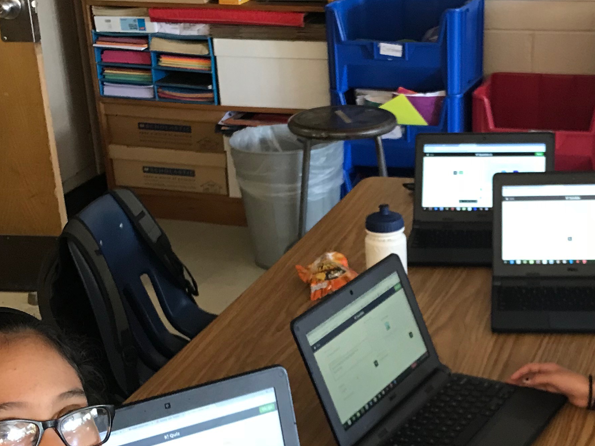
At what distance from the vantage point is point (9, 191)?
12.8 ft

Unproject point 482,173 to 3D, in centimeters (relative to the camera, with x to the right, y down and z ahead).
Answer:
(41, -11, 226)

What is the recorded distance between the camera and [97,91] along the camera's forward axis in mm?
4582

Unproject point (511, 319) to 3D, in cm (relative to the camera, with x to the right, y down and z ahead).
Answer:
(39, 18, 184)

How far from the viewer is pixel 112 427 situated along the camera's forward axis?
3.72 feet

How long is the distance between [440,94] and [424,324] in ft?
7.66

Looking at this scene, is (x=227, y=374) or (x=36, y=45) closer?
(x=227, y=374)

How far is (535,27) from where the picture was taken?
13.2 ft

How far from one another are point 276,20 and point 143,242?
201 cm

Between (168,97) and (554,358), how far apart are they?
3003 millimetres

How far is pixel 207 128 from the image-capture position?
4445 millimetres

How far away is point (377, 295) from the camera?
152 cm

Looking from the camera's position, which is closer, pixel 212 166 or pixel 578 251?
pixel 578 251

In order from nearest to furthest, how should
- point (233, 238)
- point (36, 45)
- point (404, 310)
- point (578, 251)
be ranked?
point (404, 310)
point (578, 251)
point (36, 45)
point (233, 238)

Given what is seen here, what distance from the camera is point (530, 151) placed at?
223 centimetres

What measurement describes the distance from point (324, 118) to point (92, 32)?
182 cm

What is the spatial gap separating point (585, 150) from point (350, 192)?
4.96 feet

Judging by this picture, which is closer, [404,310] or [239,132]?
[404,310]

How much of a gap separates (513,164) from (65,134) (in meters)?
3.01

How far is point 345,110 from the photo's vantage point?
3.14 m

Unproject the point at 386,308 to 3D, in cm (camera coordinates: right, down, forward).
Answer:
(13, 13, 154)

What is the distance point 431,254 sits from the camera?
7.14ft

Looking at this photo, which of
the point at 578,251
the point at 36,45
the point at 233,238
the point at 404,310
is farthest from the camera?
the point at 233,238
